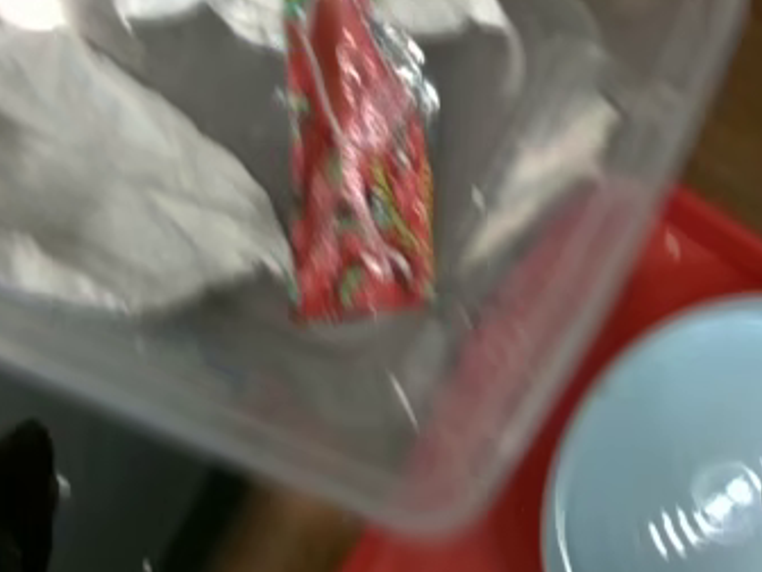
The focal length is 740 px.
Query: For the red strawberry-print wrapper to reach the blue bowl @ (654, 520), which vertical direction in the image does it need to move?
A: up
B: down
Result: B: down
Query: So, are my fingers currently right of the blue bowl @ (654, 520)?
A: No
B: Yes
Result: A: No
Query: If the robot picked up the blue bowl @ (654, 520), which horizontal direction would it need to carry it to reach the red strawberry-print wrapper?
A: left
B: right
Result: A: left
